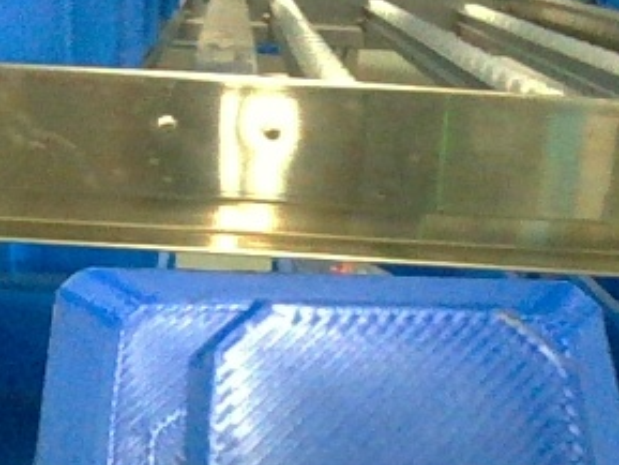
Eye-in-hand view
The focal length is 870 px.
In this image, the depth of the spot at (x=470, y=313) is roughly 6.8 centimetres.
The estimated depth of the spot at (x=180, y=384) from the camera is 6.4 centimetres.
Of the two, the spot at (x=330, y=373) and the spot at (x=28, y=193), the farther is the spot at (x=28, y=193).
